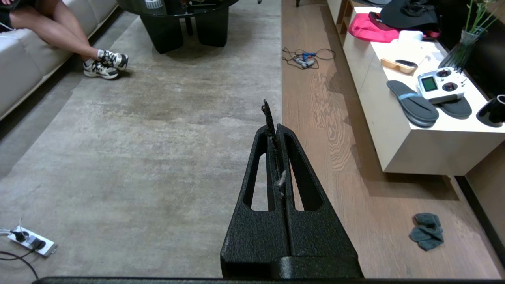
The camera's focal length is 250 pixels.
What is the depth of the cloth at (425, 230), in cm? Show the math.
True size ≈ 13.6 cm
Edge pixels: (409, 237), (440, 225)
Apparent size = √((440 - 409)² + (237 - 225)²) = 33 px
Depth = focal length × true size / apparent size = 250 × 13.6 / 33 = 103.0 cm
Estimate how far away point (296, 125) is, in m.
1.552
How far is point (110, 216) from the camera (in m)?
1.171
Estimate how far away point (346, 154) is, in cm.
140.9
